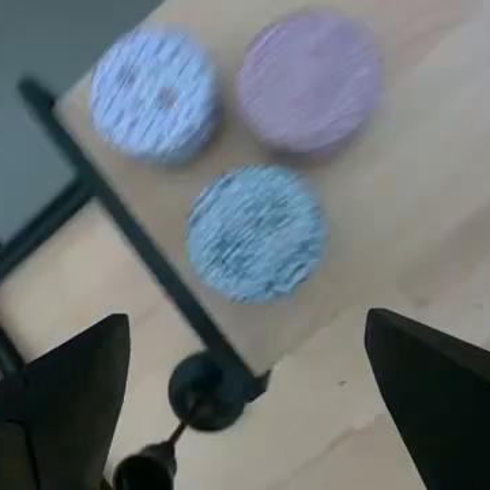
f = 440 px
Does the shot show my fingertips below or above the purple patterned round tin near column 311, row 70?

Below

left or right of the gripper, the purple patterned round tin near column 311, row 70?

Right

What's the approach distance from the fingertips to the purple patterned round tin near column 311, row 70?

~0.111 m

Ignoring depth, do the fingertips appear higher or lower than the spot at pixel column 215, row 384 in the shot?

Higher

